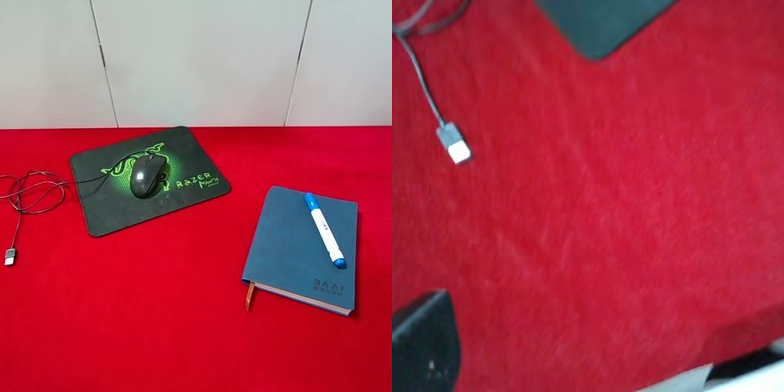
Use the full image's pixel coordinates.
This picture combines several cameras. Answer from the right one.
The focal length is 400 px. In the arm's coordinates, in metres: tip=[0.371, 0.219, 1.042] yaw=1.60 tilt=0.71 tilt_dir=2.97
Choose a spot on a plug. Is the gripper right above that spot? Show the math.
Plug: pixel (455, 147)
Where the gripper would land: (585, 319)
Gap right in the image ≈ -0.123 m
Gap up in the image ≈ 0.146 m
Image right, in the arm's axes = (cos(yaw), sin(yaw)) = (cos(1.60), sin(1.60)) = (-0.029, 1.000)
Image up, in the arm's axes = (-sin(yaw), cos(yaw)) = (-1.000, -0.029)
Move = gap right · image right + gap up · image up = -0.123 · (-0.029, 1.000) + 0.146 · (-1.000, -0.029) = (-0.142, -0.127) m
Goal = tip + move = (0.371, 0.219) + (-0.142, -0.127) = (0.229, 0.092) m
Length of the move = √((-0.142)² + (-0.127)²) = 0.191 m
Lined up (within 0.02 m)? 0.191 ≥ 0.02, so no
